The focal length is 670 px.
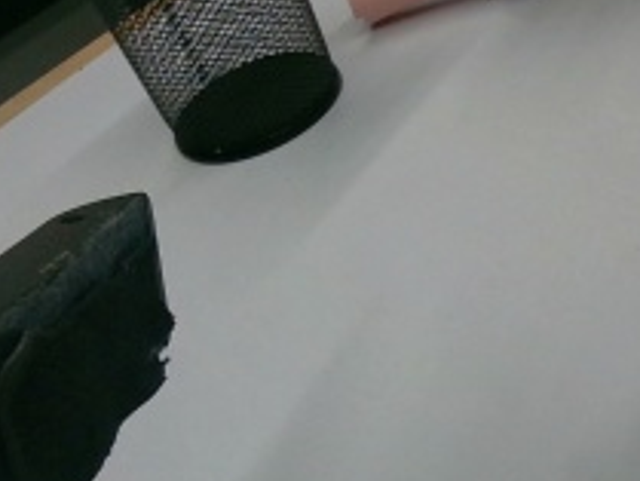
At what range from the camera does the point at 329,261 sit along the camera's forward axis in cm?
22.3

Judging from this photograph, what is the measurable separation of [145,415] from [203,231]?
82 mm

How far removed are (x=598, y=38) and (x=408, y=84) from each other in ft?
0.272

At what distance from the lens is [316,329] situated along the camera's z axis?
0.202 metres

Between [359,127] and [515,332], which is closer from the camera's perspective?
[515,332]

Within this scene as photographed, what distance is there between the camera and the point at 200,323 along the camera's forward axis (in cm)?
22.4

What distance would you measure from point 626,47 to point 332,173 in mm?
129

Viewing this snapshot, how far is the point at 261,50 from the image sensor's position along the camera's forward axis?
27.5cm

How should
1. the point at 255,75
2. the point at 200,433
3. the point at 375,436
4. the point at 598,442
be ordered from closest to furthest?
the point at 598,442 < the point at 375,436 < the point at 200,433 < the point at 255,75

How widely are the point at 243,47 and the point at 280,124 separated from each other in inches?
1.38

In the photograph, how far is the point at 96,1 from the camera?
0.895 feet

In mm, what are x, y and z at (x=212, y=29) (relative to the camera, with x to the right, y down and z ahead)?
(-41, -82, 267)

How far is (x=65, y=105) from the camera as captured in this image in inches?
16.56

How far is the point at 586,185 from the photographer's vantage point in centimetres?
20.4

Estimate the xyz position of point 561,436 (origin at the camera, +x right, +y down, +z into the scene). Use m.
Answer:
(0.056, 0.045, 0.146)

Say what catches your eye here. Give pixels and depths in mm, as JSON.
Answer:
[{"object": "cup", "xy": [203, 13], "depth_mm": 263}]

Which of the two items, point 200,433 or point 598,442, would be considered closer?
point 598,442

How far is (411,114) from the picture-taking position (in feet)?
0.896
